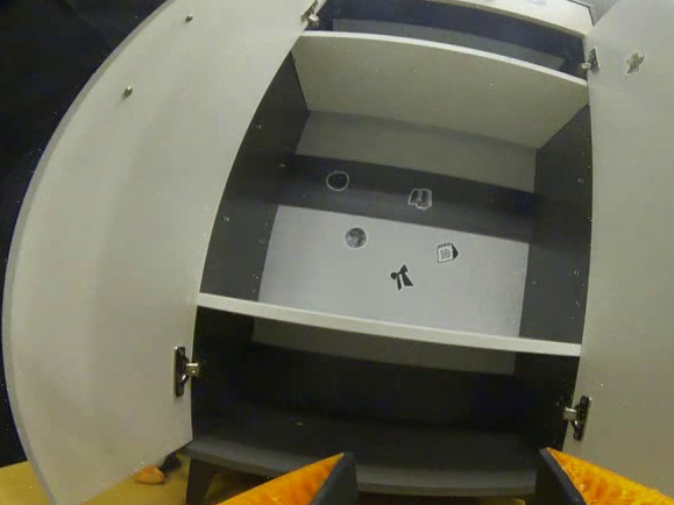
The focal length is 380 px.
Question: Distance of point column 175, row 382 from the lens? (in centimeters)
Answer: 34.0

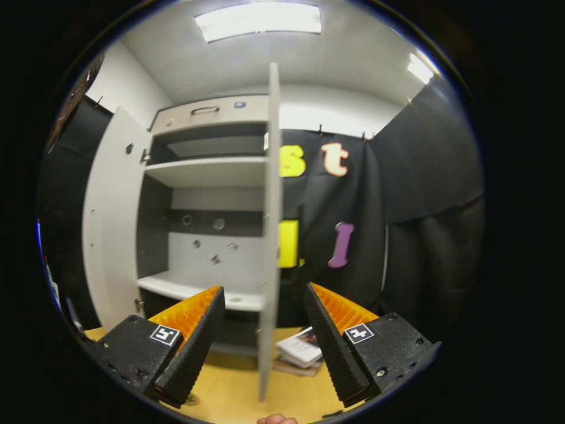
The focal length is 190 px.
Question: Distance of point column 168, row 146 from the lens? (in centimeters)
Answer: 66.3

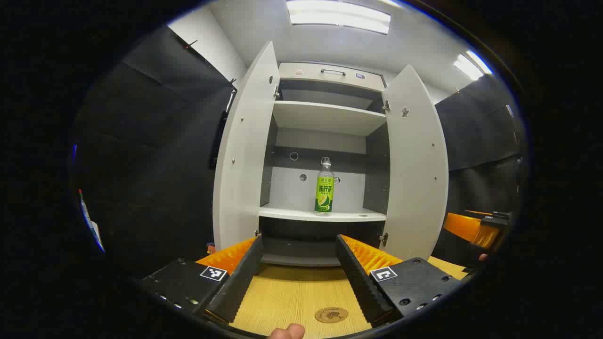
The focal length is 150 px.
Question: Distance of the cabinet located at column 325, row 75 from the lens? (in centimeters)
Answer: 53.2

